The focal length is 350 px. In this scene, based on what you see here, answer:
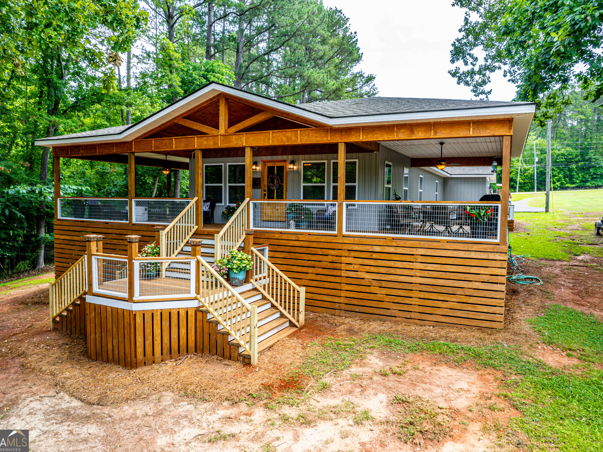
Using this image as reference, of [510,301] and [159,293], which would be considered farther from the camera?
[510,301]

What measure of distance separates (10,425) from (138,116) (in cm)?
1854

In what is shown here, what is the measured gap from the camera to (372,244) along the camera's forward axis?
7.99 metres

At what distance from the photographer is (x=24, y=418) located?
478 cm

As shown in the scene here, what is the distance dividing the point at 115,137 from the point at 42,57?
31.8ft

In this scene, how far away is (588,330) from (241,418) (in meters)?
6.85

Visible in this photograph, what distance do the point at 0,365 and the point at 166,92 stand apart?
54.6 feet

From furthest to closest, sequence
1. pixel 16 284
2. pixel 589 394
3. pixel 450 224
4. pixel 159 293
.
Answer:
pixel 16 284
pixel 450 224
pixel 159 293
pixel 589 394

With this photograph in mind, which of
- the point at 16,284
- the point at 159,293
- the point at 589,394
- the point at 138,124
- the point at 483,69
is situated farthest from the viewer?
the point at 483,69

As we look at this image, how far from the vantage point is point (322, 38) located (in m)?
24.2

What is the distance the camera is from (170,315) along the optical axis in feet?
20.5

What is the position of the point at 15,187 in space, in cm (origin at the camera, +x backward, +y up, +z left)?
(-1417, 155, 1157)

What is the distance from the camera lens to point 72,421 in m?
4.63

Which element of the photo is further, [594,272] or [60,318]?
[594,272]

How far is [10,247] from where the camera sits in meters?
15.9

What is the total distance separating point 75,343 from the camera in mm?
7524

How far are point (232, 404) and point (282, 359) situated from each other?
140 centimetres

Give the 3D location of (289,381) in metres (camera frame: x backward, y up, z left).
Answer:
(-5.34, -2.36, 0.18)

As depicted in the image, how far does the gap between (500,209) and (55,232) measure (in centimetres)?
1322

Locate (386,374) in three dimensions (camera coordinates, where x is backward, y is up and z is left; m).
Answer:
(-5.45, -2.31, -1.31)

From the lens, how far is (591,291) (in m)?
9.04

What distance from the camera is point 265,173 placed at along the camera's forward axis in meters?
11.7

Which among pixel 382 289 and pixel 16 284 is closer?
pixel 382 289
